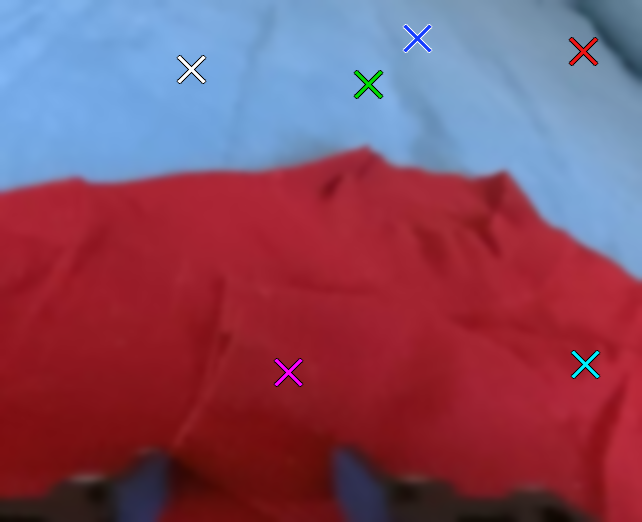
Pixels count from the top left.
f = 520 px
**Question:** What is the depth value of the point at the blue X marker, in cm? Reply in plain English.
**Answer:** The depth is 44.6 cm.

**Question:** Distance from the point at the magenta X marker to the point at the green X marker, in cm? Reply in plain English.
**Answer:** Just about 25.5 cm.

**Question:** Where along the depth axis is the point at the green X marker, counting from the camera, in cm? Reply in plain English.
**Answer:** Approximately 34.7 cm.

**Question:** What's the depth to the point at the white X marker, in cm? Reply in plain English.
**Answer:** Roughly 30.2 cm from the viewpoint.

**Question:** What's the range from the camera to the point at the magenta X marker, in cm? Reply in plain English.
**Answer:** I'd estimate 15.3 cm.

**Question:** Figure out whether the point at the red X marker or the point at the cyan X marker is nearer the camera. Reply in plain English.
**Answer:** the point at the cyan X marker

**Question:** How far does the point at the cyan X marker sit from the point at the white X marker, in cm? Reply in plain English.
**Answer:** roughly 27.4 cm

